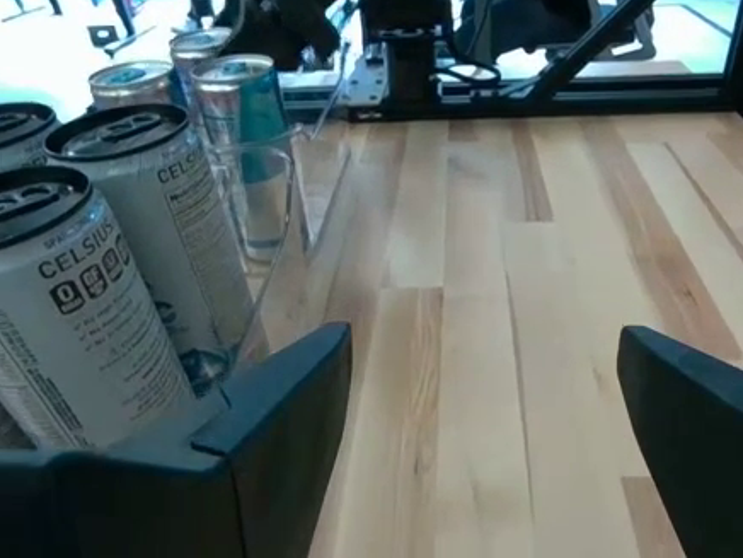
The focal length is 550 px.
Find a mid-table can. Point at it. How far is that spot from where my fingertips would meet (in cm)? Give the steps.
Where the fingertips would meet: at (489, 353), depth ≈ 11.0 cm
Mid-table can: at (128, 145), depth ≈ 21.1 cm
Ahead = object depth - fingertip depth = 21.1 - 11.0 = 10.1 cm
Right of the fingertips ≈ -12.9 cm
Down from the fingertips ≈ -6.2 cm
Total distance = √(ahead² + right² + down²) = √(10.1² + (-12.9)² + (-6.2)²) = 17.5 cm
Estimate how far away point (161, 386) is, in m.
0.214
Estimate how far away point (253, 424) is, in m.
0.066
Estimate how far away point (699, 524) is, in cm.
8.0
